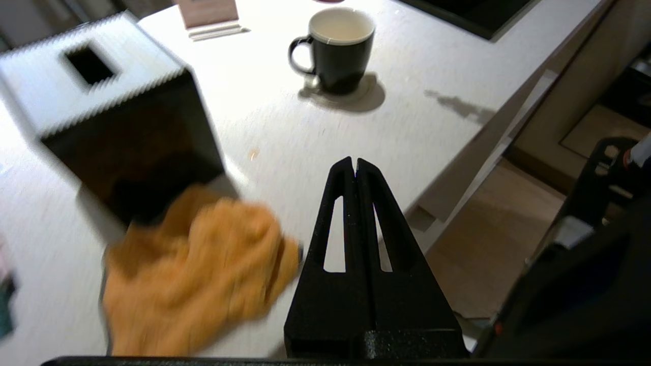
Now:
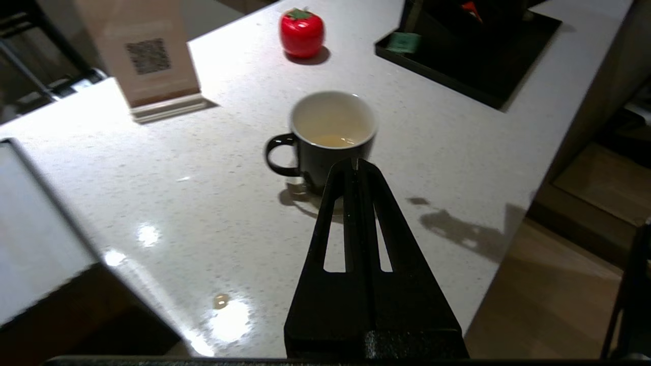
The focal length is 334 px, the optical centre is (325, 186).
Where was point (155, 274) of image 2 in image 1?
hidden
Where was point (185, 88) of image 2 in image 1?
[227, 15]
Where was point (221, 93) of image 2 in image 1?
[253, 21]
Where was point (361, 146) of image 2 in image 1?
[360, 43]
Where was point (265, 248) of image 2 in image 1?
[286, 125]
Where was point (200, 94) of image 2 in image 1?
[237, 21]
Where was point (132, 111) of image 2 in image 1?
[188, 31]
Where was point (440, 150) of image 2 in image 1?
[431, 68]
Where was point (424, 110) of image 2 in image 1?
[423, 39]
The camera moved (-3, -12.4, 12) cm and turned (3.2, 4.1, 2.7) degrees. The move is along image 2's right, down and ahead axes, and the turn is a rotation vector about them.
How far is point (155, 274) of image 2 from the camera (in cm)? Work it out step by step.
In image 1: hidden, so can't triangulate
Estimated depth ≈ 33.0 cm
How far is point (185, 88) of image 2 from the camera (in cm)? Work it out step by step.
In image 1: (227, 15)
Lens distortion: small
With the camera's turn undone = (227, 15) rotated by (-3.2, -4.1, -2.7) degrees = (196, 39)
Parallax in y = 39 − 88 = -49 px
Pixels from centre = 39 − 186 = -147 px
Depth = (focal length × move down − pixels from centre × move ahead) / parallax = (334 × (-12.4) − (-147) × 12) / (-49) = (-4141.6 − (-1764)) / (-49) = -2377.6 / (-49) = 48.5 cm
